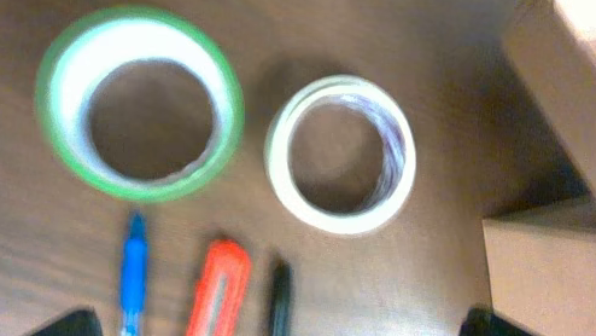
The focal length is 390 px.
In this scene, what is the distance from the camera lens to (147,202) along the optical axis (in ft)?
0.76

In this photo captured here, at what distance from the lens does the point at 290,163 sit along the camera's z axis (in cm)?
25.6

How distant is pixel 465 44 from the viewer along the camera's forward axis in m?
0.30

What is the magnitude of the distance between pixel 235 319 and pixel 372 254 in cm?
10.2

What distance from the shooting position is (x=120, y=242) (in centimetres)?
22.7

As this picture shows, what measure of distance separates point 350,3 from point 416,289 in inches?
8.07

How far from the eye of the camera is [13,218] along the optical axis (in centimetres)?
21.2

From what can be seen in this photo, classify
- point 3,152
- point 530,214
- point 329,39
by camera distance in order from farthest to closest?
point 530,214 > point 329,39 > point 3,152

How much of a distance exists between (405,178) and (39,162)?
21.9cm

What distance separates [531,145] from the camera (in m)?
0.31

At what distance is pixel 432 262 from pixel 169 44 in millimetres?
227

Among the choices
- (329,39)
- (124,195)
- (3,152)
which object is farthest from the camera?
(329,39)

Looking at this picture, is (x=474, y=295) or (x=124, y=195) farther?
(x=474, y=295)

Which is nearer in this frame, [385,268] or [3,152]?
[3,152]

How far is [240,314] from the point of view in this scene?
0.800 feet

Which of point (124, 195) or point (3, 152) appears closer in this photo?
point (124, 195)

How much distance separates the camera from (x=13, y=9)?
0.22m

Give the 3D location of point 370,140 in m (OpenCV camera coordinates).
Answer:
(0.050, -0.018, 0.273)

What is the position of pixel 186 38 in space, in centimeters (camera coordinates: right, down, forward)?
(-5.7, -6.7, 20.2)

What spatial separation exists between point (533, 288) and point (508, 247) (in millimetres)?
31

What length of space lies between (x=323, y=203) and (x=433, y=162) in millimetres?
89

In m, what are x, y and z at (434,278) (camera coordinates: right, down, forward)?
(0.099, 0.080, 0.283)

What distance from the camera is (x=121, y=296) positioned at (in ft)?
0.72
